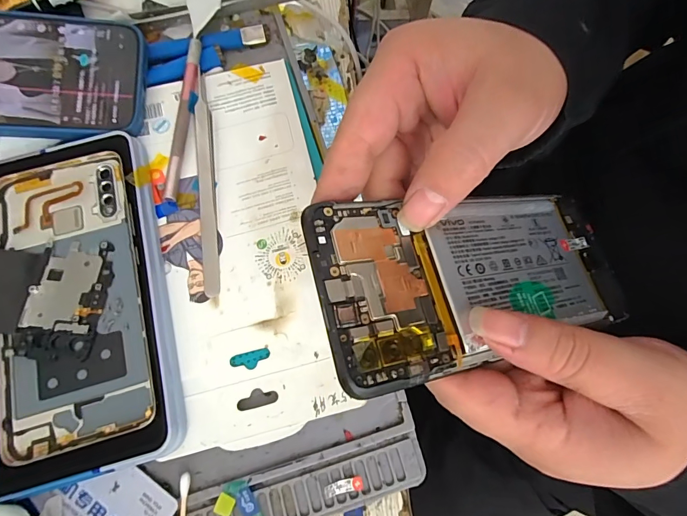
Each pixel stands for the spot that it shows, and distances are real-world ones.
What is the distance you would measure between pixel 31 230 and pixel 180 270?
0.293ft

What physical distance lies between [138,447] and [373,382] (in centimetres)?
13.7

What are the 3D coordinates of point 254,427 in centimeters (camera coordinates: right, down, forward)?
(-4.6, 8.8, 20.5)

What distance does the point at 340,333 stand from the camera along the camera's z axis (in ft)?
0.43

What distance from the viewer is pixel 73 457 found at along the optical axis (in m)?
0.19

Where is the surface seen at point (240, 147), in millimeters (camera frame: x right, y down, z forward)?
(-66, -72, 255)

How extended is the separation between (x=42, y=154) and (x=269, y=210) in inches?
5.58

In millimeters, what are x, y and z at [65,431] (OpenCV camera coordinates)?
(-140, 88, 201)

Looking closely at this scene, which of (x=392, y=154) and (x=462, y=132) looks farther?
(x=392, y=154)

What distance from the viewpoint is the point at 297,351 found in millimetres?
216

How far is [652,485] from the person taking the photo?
136mm

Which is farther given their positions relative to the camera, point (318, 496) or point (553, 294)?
point (318, 496)

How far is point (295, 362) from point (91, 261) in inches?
5.14

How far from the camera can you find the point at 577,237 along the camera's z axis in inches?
7.78

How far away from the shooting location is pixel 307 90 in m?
0.28

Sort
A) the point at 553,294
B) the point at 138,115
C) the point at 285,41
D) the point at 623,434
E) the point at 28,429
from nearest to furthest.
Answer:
the point at 623,434
the point at 553,294
the point at 28,429
the point at 138,115
the point at 285,41

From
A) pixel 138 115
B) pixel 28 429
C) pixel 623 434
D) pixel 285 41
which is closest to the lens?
pixel 623 434

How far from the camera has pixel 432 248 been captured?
6.32 inches

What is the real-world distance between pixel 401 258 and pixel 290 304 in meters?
0.09

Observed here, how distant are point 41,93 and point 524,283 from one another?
0.30 m

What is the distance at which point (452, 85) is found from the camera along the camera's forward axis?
0.16 metres

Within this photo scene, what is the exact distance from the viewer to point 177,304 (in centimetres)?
22.6
